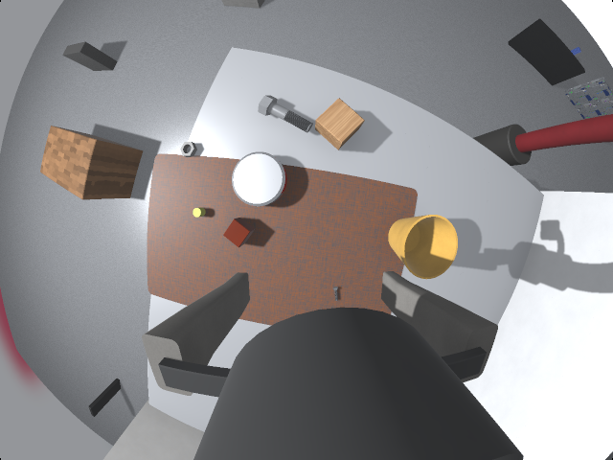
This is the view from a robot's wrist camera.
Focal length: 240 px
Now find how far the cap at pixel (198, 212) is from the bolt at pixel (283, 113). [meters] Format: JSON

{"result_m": 0.215}

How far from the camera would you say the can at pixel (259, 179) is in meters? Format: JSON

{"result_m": 0.349}

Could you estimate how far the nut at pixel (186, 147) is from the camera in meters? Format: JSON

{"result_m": 0.373}

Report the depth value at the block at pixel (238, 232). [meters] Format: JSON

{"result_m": 0.362}

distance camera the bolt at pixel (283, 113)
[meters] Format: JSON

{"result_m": 0.346}

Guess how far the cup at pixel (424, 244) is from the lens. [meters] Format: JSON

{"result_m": 0.367}

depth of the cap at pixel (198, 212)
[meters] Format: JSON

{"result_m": 0.374}

